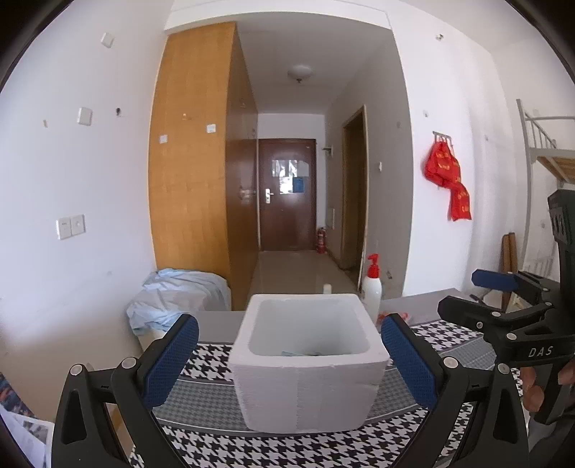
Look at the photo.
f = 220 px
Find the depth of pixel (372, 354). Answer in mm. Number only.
214
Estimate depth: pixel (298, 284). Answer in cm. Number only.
262.8
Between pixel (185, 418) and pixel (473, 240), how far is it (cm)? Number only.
216.5
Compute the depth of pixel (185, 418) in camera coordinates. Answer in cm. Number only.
25.2
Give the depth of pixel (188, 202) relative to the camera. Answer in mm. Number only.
1345
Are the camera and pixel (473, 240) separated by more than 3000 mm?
No.
